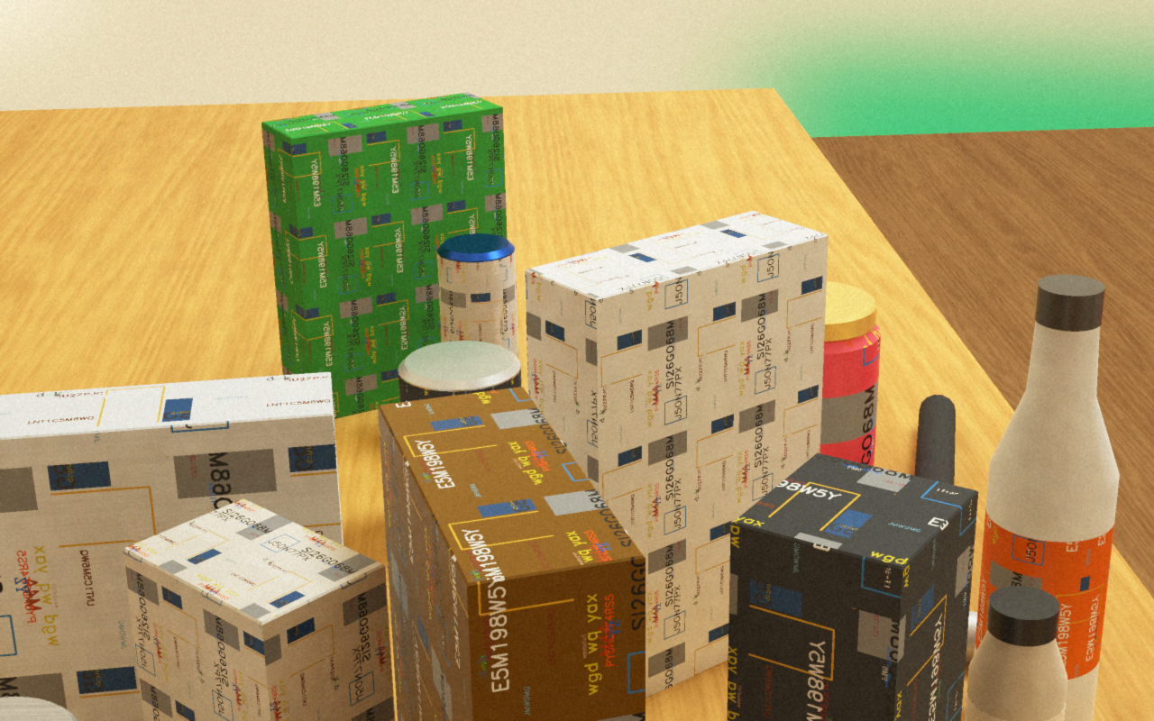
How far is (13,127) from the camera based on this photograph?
207.3 centimetres

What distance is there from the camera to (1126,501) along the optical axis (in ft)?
9.918

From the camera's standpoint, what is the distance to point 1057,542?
808 millimetres

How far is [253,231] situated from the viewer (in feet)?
5.477

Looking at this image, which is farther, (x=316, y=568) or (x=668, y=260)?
(x=668, y=260)

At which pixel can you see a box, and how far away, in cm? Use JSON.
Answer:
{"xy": [374, 231], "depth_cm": 121.2}

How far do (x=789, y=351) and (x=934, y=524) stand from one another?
25.9 centimetres

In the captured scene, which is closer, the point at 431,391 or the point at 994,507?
the point at 994,507

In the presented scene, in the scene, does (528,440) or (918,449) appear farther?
(918,449)

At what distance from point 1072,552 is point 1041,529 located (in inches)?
0.72

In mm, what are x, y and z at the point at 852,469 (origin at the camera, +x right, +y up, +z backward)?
(109, -43, -686)

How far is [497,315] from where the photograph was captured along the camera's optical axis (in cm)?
117.8

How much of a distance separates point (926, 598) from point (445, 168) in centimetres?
66.6

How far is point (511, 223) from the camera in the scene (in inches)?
66.16

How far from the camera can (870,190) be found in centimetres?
484.3

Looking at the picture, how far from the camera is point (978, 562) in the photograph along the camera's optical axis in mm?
1030

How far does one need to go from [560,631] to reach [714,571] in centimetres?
30.1

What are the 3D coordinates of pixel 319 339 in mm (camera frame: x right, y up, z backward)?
(-180, 15, -1217)
